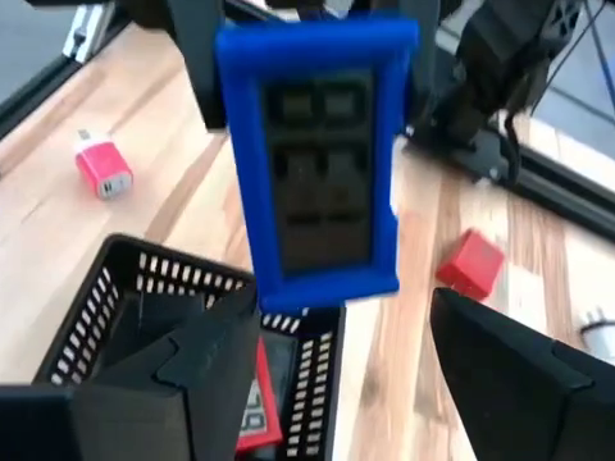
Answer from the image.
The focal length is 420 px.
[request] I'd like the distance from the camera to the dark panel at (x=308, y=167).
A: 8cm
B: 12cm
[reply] A
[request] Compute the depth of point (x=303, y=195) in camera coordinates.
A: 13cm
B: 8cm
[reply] B
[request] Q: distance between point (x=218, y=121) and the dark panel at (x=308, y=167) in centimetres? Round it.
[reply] 2cm.
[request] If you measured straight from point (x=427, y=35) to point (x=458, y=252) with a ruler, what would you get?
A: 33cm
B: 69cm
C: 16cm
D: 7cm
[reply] A
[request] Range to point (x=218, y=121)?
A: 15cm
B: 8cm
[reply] B
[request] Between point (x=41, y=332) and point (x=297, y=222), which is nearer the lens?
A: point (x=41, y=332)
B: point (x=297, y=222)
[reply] B
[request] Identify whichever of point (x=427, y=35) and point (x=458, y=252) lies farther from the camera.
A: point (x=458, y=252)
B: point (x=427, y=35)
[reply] A
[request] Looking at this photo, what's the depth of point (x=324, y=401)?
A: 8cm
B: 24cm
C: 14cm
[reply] B
